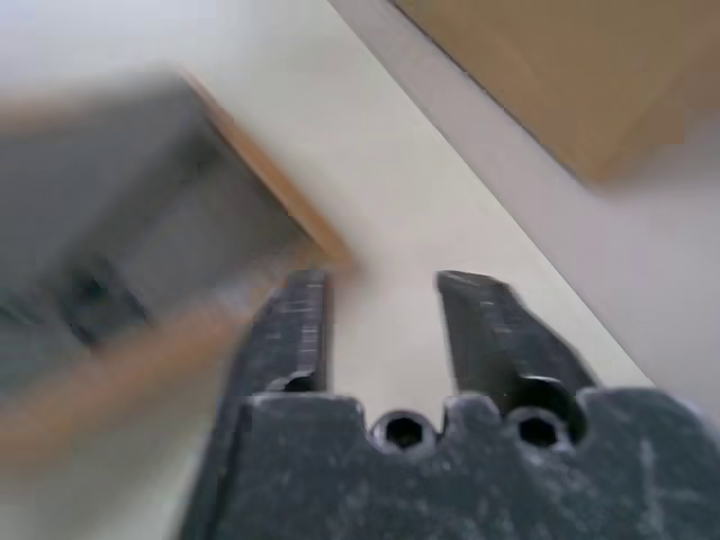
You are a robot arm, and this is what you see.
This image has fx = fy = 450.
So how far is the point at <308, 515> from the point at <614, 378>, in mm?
roughly 175mm

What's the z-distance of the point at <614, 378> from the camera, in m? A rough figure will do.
roughly 0.18m

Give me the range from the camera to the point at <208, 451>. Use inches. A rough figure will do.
roughly 2in

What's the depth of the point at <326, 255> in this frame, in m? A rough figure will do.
roughly 0.19m

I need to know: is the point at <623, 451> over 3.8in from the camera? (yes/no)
no

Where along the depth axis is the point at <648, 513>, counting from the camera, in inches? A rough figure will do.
roughly 2in

